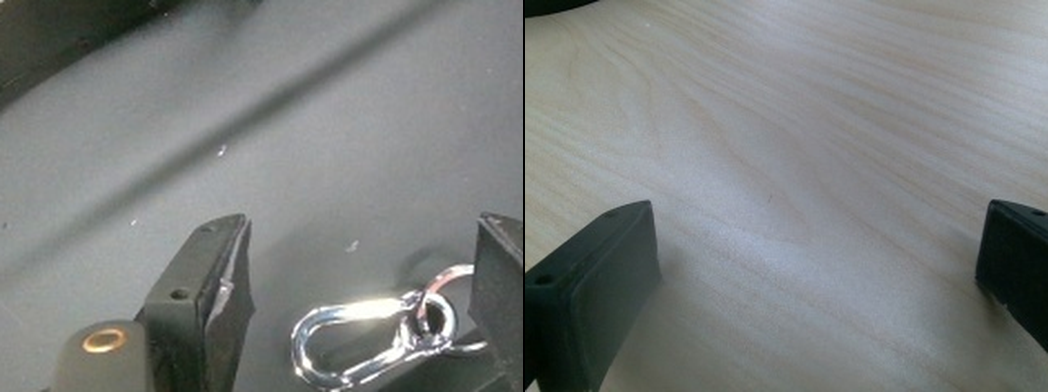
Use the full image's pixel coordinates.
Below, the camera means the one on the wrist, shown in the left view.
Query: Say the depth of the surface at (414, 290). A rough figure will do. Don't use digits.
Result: Five inches.
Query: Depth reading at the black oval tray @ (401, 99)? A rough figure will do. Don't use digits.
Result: Six inches.
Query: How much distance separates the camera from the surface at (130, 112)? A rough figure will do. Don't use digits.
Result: Six inches.
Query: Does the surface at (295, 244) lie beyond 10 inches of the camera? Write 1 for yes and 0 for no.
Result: 0
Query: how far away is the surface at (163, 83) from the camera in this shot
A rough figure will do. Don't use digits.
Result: Six inches.
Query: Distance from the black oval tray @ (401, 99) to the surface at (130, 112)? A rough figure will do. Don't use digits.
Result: Three inches.
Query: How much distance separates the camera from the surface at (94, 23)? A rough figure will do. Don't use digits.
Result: Six inches.
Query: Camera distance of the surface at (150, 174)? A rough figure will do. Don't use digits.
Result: Six inches.
